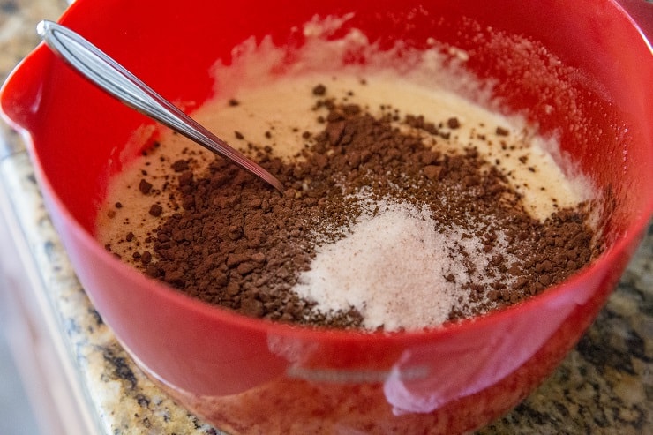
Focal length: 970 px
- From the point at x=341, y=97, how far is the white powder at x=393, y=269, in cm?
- ~13.1 cm
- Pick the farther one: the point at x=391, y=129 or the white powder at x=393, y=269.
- the point at x=391, y=129
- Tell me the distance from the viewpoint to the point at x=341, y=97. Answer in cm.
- ~42.8 cm
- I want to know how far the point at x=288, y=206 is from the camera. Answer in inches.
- ~14.1 in
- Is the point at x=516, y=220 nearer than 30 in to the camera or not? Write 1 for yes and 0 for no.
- 1
